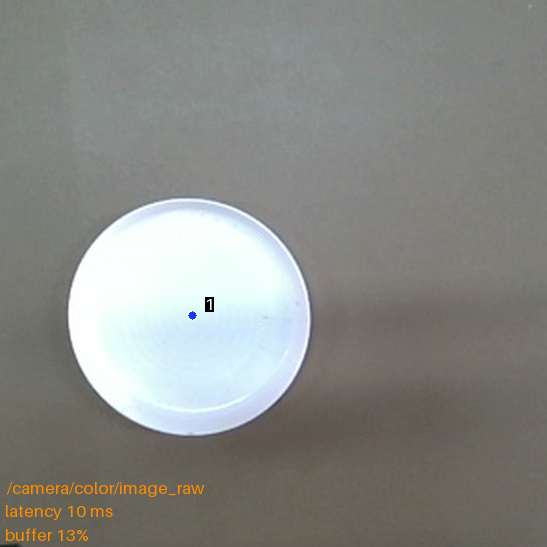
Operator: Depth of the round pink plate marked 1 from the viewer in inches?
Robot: 22.2
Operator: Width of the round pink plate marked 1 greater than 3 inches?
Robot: yes
